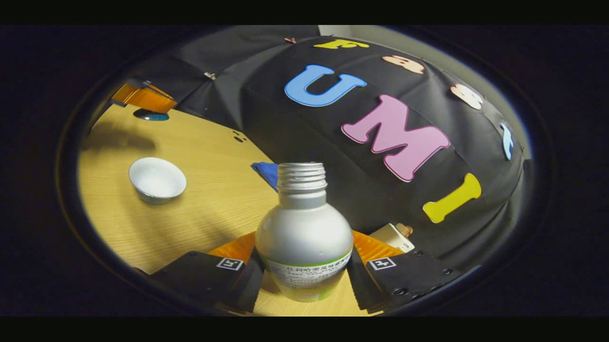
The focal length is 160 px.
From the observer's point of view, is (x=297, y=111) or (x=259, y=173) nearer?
(x=259, y=173)

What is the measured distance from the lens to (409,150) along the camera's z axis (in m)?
0.508

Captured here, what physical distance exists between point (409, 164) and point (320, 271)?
59.3 centimetres

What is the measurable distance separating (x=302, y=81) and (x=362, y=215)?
30.53 inches

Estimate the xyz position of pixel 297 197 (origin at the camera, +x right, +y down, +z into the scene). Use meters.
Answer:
(-0.004, 0.017, 0.089)

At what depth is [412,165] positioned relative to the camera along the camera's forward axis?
50.1 cm

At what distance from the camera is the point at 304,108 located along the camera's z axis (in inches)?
27.18

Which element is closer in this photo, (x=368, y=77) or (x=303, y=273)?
(x=303, y=273)

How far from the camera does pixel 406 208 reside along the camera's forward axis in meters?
0.502

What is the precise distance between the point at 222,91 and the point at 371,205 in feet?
3.434

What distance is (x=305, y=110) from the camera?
689 mm

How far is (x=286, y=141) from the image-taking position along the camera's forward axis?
0.732m

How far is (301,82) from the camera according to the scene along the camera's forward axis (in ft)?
2.271

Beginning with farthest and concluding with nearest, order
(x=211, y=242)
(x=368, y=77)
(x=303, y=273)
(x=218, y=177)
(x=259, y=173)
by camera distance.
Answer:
(x=368, y=77)
(x=259, y=173)
(x=218, y=177)
(x=211, y=242)
(x=303, y=273)

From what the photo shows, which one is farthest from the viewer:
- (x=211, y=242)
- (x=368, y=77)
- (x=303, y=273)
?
(x=368, y=77)

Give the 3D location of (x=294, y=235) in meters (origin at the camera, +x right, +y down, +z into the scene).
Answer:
(-0.005, 0.040, 0.081)

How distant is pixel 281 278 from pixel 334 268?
0.038m

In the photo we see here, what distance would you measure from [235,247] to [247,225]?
4.93 inches

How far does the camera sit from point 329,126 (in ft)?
2.122

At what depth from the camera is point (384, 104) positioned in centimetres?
55.1

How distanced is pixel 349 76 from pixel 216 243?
0.843 m

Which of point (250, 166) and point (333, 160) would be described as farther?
point (333, 160)

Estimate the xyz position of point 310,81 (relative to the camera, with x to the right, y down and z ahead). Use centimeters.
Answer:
(3.5, -52.4, 67.9)
